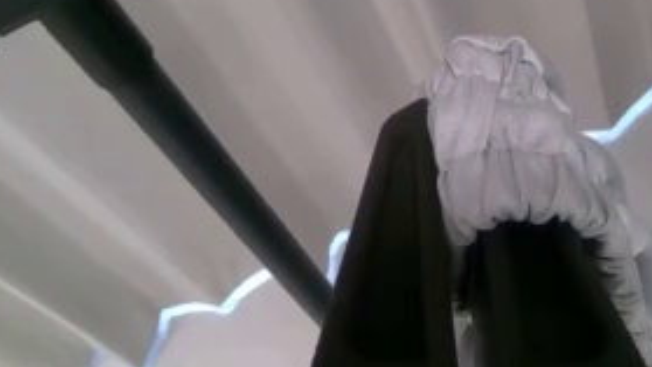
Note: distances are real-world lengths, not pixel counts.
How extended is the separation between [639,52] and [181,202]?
33.38 inches

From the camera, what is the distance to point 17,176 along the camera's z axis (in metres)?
1.201

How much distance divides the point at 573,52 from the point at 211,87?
0.605 m

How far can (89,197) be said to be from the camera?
4.136 feet

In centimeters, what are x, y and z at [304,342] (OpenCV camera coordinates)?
(-3.6, 29.9, 145.0)

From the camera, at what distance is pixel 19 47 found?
39.81 inches

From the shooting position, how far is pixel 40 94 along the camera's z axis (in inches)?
42.90

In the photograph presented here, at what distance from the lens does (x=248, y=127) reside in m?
1.239

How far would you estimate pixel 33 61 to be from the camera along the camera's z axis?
1045mm

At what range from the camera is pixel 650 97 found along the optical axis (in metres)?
1.424

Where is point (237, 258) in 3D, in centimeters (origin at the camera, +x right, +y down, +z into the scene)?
(-16.8, 14.4, 148.8)

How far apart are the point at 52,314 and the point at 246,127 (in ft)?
1.620

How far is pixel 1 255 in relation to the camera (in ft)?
4.185

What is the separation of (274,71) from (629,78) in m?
0.665

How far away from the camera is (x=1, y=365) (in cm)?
146.1

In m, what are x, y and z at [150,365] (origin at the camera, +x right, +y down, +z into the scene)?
(-0.347, 0.364, 1.562)
